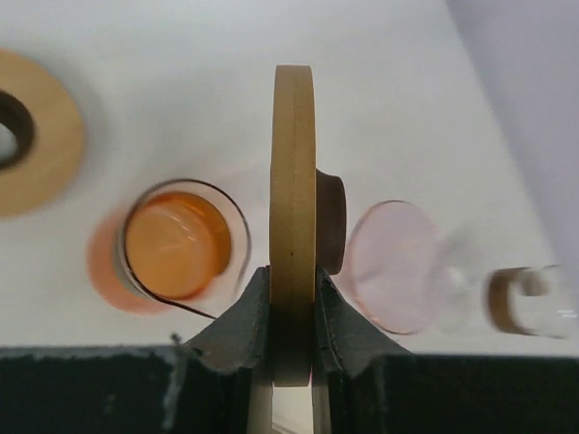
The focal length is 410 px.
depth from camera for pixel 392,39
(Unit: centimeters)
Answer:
52.6 centimeters
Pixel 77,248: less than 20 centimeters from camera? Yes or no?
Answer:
no
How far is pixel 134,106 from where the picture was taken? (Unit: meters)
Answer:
0.349 meters
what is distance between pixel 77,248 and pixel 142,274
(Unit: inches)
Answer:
2.0 inches
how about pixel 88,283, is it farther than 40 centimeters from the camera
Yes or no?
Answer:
no
